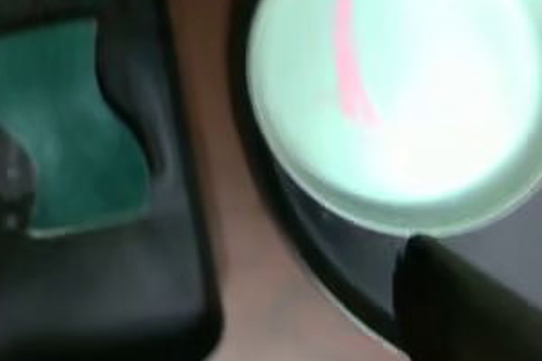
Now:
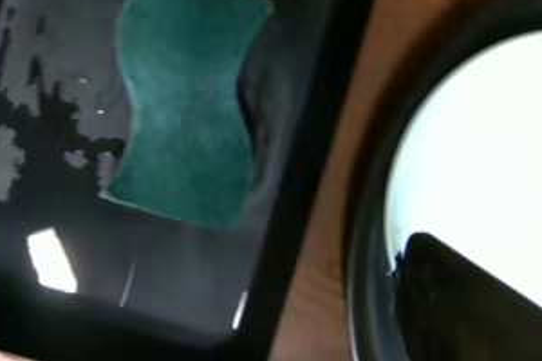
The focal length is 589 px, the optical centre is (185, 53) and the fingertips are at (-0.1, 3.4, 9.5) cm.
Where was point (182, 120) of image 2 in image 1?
[63, 142]
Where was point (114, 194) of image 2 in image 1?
[41, 228]
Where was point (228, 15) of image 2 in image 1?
[61, 43]
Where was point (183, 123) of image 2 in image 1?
[65, 144]
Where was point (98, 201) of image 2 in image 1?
[42, 245]
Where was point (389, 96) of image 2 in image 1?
[231, 46]
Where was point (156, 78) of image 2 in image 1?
[29, 119]
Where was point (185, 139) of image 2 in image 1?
[73, 156]
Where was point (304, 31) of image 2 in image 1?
[140, 28]
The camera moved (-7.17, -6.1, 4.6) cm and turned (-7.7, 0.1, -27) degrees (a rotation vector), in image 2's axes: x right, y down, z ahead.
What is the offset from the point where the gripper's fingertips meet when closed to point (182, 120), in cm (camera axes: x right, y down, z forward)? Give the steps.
Match in image 1: (63, 142)
Lens distortion: small
Without the rotation = (63, 142) rotated by (7.7, -0.1, 27) degrees = (54, 0)
Disparity in x = 54 − 182 = -128 px
Pixels from centre = 54 − 185 = -131 px
Depth = (focal length × move right − pixels from centre × move ahead) / disparity = (589 × (-7.17) − (-131) × 4.6) / (-128) = (-4223.13 − (-602.6)) / (-128) = -3620.53 / (-128) = 28.3 cm
Right of the camera = (x − centre x) × depth / focal length = (182 − 185) × 28.3 / 589 = -0.1 cm
Down from the camera = (y − centre y) × depth / focal length = (120 − 53) × 28.3 / 589 = 3.2 cm
Offset = (right, down, depth) − fingertips = (-0.1, 3.2, 28.3) − (-0.1, 3.4, 9.5) = (0.0, -0.2, 18.8) cm
Between the fingers? no
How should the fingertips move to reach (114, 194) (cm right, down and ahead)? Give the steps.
Match in image 1: (41, 228)
Lens distortion: small
Without the rotation = (41, 228) rotated by (7.7, -0.1, 27) degrees = (-1, 66)
Disparity in y = 66 − 194 = -128 px
Pixels from centre = 66 − 53 = 13 px
Depth = (focal length × move down − pixels from centre × move ahead) / disparity = (589 × (-6.1) − 13 × 4.6) / (-128) = (-3592.9 − 59.8) / (-128) = -3652.7 / (-128) = 28.5 cm
Right of the camera = (x − centre x) × depth / focal length = (114 − 185) × 28.5 / 589 = -3.4 cm
Down from the camera = (y − centre y) × depth / focal length = (194 − 53) × 28.5 / 589 = 6.8 cm
Offset = (right, down, depth) − fingertips = (-3.4, 6.8, 28.5) − (-0.1, 3.4, 9.5) = (-3.3, 3.4, 19.0) cm
Between the fingers? no
